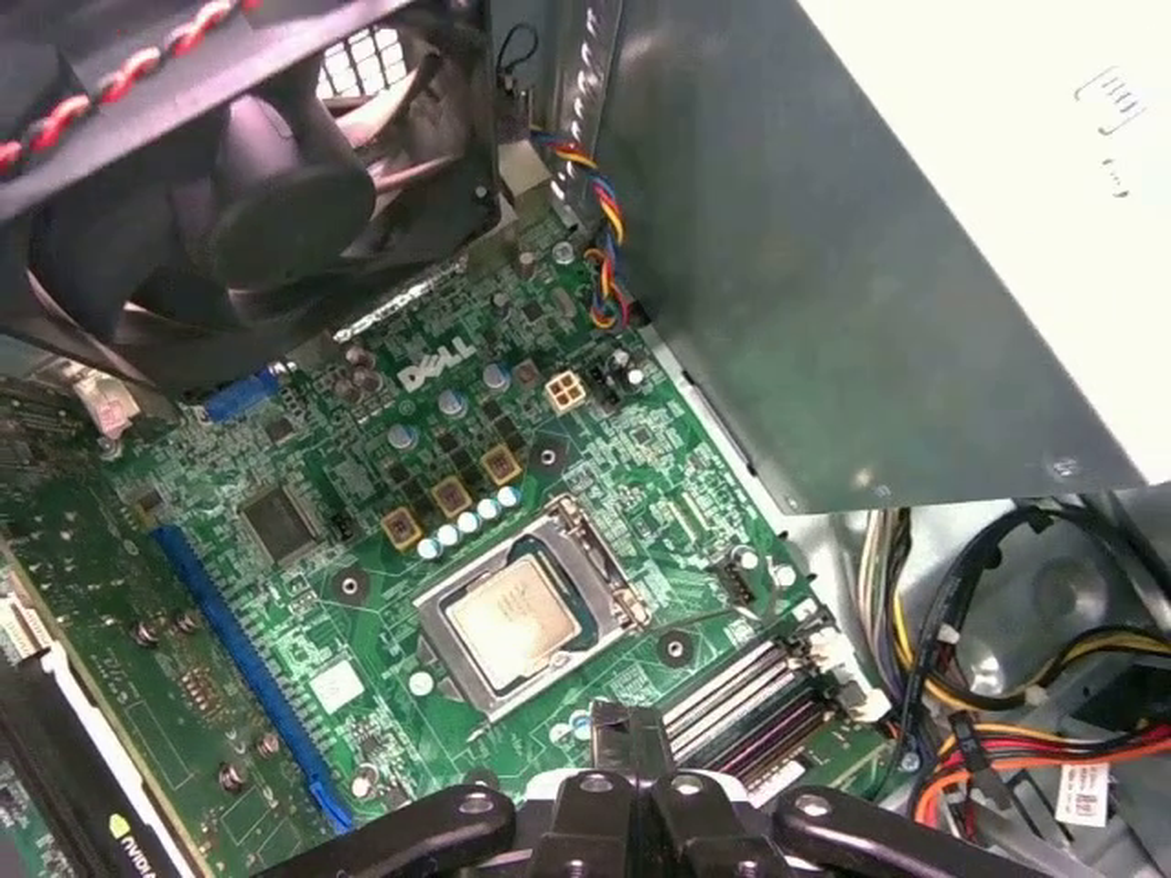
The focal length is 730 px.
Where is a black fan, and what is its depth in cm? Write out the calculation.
Position in the image: (240, 165)
Edges: (38, 343), (489, 100)
Size in the image = √((489 - 38)² + (343 - 100)²) = 512 px
Actual size ≈ 9.3 cm
Depth = focal length × actual size / size in the image = 730 × 9.3 / 512 = 13.3 cm
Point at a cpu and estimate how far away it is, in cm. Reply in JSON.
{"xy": [509, 613], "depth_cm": 22.6}
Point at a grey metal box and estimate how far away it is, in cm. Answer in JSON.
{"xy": [860, 275], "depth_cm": 13.7}
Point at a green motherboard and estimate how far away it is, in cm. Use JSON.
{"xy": [348, 677], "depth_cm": 22.5}
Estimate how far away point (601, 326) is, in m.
0.25
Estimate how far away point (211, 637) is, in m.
0.21
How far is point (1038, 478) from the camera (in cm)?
12.6
